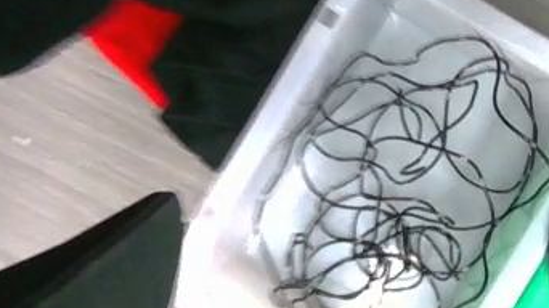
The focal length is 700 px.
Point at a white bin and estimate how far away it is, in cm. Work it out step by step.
Pixel: (394, 5)
Edge pixels: (257, 111), (529, 278)
Apparent size = sqrt((529 - 257)**2 + (278 - 111)**2) = 319 px
Actual size ~ 12.2 cm
Depth = focal length * actual size / apparent size = 700 * 12.2 / 319 = 26.8 cm
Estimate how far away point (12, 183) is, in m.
0.358
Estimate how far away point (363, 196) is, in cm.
33.5
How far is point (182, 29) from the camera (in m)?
0.329
